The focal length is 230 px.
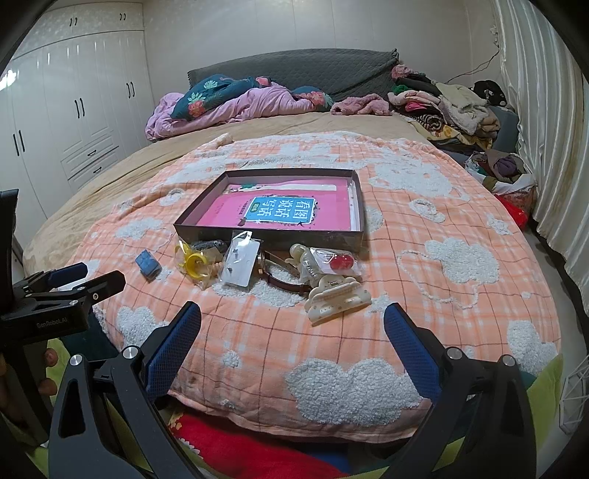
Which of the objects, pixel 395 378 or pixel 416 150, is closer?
pixel 395 378

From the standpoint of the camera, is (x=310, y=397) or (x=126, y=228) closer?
(x=310, y=397)

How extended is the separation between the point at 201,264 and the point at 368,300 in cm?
22.4

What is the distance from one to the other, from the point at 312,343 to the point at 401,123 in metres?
1.384

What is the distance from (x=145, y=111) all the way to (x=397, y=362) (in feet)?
10.792

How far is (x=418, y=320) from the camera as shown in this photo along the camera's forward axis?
21.9 centimetres

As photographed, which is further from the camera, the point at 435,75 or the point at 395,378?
the point at 435,75

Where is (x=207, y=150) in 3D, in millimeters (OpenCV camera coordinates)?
(-349, -376, 823)

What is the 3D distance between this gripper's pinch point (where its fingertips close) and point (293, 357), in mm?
122

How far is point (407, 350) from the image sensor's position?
0.270 ft

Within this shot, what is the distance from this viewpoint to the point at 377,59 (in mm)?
1468

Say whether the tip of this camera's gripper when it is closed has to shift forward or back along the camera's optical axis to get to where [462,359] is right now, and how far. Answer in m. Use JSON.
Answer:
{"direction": "back", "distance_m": 0.072}

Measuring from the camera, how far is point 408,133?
912mm

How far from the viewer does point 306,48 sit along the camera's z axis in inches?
64.39

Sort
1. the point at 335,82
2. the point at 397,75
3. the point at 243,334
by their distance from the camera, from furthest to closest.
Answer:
1. the point at 335,82
2. the point at 397,75
3. the point at 243,334

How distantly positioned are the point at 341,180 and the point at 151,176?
70.3 centimetres

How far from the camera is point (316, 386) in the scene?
0.654 ft

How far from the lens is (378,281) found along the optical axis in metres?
0.273

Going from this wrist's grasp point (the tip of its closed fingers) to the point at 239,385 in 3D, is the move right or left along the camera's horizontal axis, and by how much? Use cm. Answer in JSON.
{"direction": "left", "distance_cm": 6.1}

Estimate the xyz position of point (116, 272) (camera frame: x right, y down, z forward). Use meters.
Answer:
(-0.147, 0.025, 0.146)

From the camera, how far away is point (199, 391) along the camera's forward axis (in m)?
0.223

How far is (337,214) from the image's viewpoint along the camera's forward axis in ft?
1.284

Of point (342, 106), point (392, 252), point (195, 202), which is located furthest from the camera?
point (342, 106)

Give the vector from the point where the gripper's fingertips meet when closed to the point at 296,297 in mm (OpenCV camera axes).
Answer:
(3, 32, 149)

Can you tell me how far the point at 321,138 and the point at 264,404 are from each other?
849mm

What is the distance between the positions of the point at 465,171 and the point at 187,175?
86.7cm

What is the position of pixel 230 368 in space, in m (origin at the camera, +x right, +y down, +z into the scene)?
(-0.070, 0.142, 0.219)
